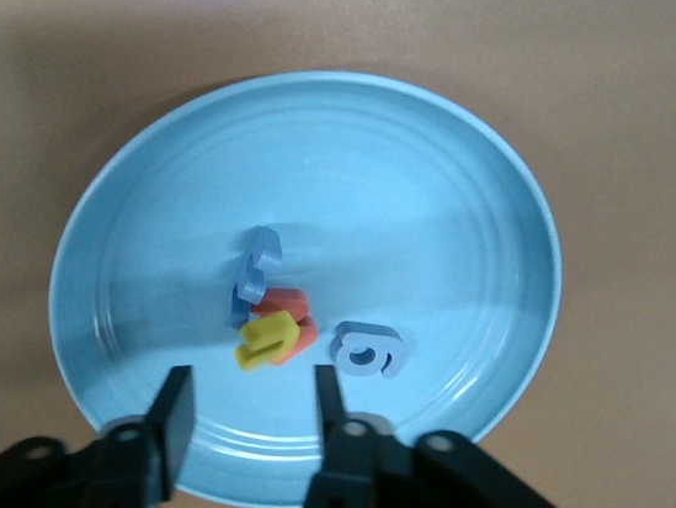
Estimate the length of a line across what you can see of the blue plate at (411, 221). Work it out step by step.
Actual size ~ 19.1 cm
Edge pixels: (61, 369), (540, 193)
Apparent size = sqrt((540 - 61)**2 + (369 - 193)**2) = 510 px
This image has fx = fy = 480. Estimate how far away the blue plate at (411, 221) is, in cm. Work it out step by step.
Distance = focal length * actual size / apparent size = 480 * 19.1 / 510 = 18.0 cm
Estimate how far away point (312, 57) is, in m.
0.170
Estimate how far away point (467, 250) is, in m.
0.198
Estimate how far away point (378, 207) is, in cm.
19.0
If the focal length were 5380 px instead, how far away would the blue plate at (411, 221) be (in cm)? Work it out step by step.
Distance = focal length * actual size / apparent size = 5380 * 19.1 / 510 = 201.5 cm
